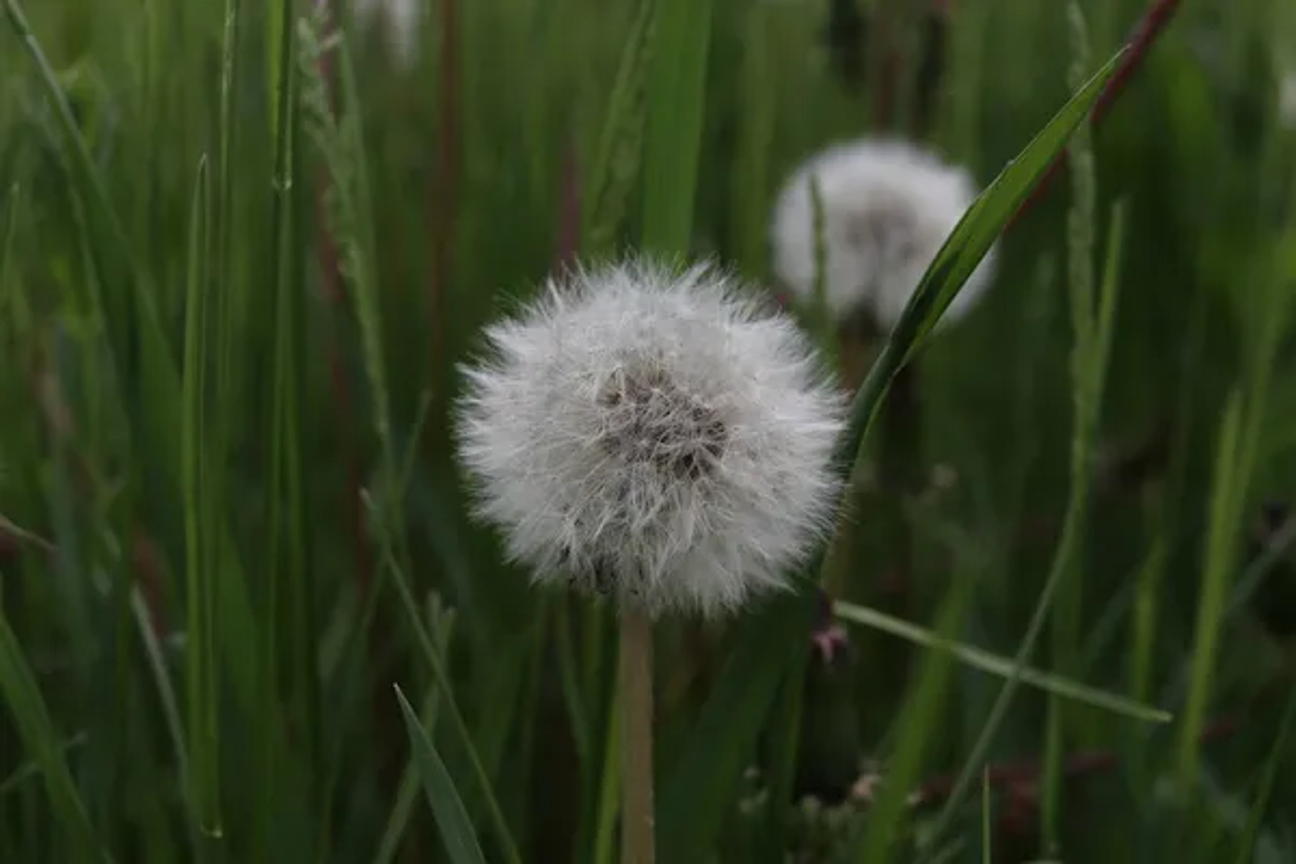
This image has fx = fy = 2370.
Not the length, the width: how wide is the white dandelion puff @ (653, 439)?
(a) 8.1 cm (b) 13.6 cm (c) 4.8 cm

c

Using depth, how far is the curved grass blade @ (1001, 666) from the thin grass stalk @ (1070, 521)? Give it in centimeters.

2.2 cm

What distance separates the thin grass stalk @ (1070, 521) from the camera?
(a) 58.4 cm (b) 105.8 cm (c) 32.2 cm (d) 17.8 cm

c

